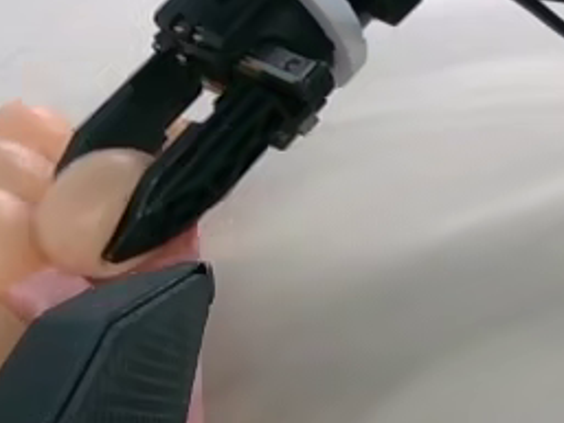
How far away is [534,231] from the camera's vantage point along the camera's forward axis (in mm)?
365

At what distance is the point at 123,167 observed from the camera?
0.980ft

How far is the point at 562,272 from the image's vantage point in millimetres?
337

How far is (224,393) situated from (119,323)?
0.236 meters

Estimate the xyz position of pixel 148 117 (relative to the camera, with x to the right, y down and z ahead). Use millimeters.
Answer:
(-45, -33, 317)

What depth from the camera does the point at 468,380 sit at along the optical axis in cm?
29.2

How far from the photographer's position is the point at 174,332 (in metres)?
0.093

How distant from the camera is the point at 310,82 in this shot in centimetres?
29.2

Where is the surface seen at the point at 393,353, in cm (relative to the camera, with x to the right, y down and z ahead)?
(4.1, 5.2, 31.0)

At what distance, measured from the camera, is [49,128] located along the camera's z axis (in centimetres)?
38.8

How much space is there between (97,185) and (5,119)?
0.114m

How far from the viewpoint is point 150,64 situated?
32.5 cm

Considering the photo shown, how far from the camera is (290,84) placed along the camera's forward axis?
0.949 ft

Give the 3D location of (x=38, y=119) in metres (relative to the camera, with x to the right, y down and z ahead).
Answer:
(-0.100, -0.039, 0.390)

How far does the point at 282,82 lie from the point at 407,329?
0.103 m

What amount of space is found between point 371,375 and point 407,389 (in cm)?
1.4
